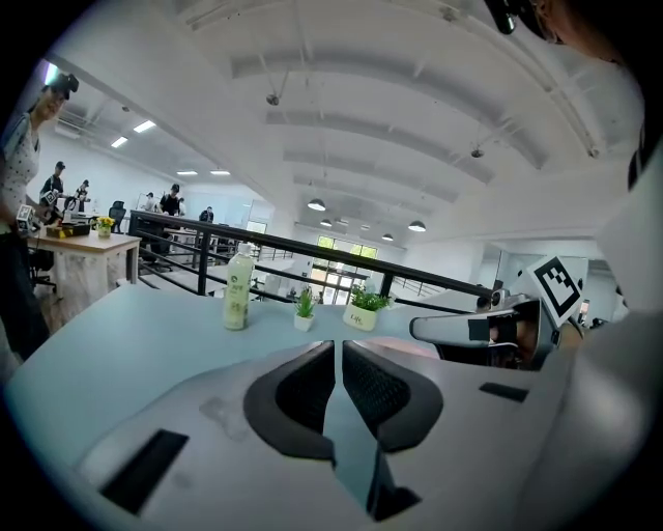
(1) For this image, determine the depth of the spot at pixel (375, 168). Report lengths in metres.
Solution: 3.599 metres
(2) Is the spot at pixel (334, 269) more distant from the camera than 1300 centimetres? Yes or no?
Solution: no
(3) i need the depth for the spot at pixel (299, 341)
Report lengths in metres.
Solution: 0.374 metres
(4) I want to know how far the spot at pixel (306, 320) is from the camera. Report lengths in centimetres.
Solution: 42.6 centimetres
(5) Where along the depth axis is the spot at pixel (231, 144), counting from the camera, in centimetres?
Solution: 202.1 centimetres
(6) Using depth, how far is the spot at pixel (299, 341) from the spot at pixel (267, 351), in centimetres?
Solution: 9.0 centimetres
